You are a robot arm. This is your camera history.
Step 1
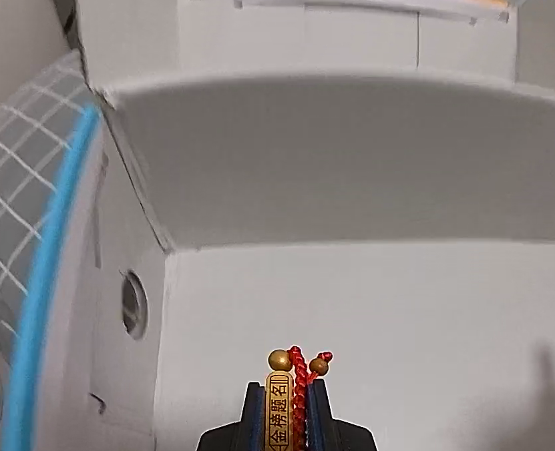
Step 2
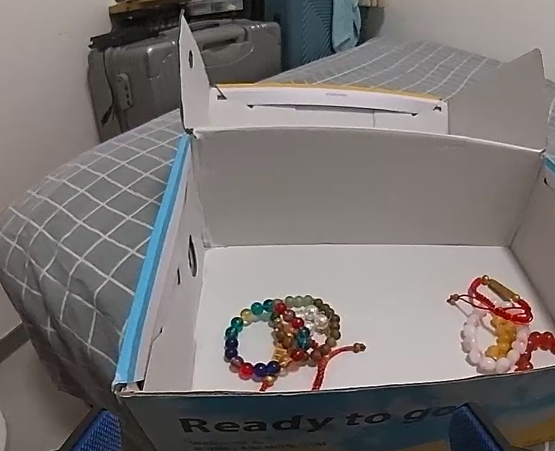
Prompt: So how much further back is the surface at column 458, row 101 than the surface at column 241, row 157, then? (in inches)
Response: approximately 7.9 inches

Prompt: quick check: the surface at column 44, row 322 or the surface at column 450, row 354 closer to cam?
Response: the surface at column 450, row 354

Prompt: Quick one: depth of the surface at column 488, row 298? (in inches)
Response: approximately 13.3 inches

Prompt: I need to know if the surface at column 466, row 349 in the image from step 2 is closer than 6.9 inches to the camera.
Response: no

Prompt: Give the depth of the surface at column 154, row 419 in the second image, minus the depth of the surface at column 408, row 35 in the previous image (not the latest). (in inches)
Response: -8.2 inches

